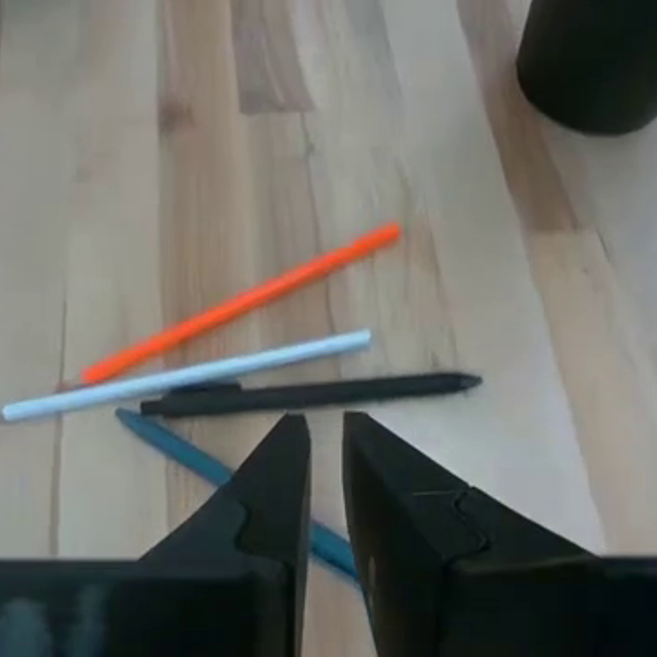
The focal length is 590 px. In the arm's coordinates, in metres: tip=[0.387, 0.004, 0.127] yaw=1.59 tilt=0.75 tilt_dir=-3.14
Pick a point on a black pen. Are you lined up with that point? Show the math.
Black pen: pixel (223, 400)
Where the gripper would land if it went straight down: (289, 509)
Error right in the picture ≈ -0.027 m
Error up in the picture ≈ 0.044 m
Picture right, in the arm's axes = (cos(yaw), sin(yaw)) = (cos(1.59), sin(1.59)) = (-0.019, 1.000)
Picture up, in the arm's axes = (-sin(yaw), cos(yaw)) = (-1.000, -0.019)
Move = error right × picture right + error up × picture up = -0.027 × (-0.019, 1.000) + 0.044 × (-1.000, -0.019) = (-0.043, -0.028) m
New position = tip + move = (0.387, 0.004) + (-0.043, -0.028) = (0.344, -0.024) m
Length of the move = √((-0.043)² + (-0.028)²) = 0.051 m
Lined up (within 0.02 m)? 0.051 ≥ 0.02, so no
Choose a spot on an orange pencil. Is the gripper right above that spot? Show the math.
Orange pencil: pixel (260, 294)
Where the gripper would land if it went straight down: (289, 509)
Error right in the picture ≈ -0.012 m
Error up in the picture ≈ 0.094 m
Picture right, in the arm's axes = (cos(yaw), sin(yaw)) = (cos(1.59), sin(1.59)) = (-0.019, 1.000)
Picture up, in the arm's axes = (-sin(yaw), cos(yaw)) = (-1.000, -0.019)
Move = error right × picture right + error up × picture up = -0.012 × (-0.019, 1.000) + 0.094 × (-1.000, -0.019) = (-0.094, -0.014) m
New position = tip + move = (0.387, 0.004) + (-0.094, -0.014) = (0.293, -0.010) m
Length of the move = √((-0.094)² + (-0.014)²) = 0.095 m
Lined up (within 0.02 m)? 0.095 ≥ 0.02, so no
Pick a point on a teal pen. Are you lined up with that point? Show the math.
Teal pen: pixel (329, 544)
Where the gripper would land if it went straight down: (289, 509)
Error right in the picture ≈ 0.016 m
Error up in the picture ≈ -0.014 m
Picture right, in the arm's axes = (cos(yaw), sin(yaw)) = (cos(1.59), sin(1.59)) = (-0.019, 1.000)
Picture up, in the arm's axes = (-sin(yaw), cos(yaw)) = (-1.000, -0.019)
Move = error right × picture right + error up × picture up = 0.016 × (-0.019, 1.000) + (-0.014) × (-1.000, -0.019) = (0.014, 0.016) m
New position = tip + move = (0.387, 0.004) + (0.014, 0.016) = (0.401, 0.020) m
Length of the move = √(0.014² + 0.016²) = 0.021 m
Lined up (within 0.02 m)? 0.021 ≥ 0.02, so no
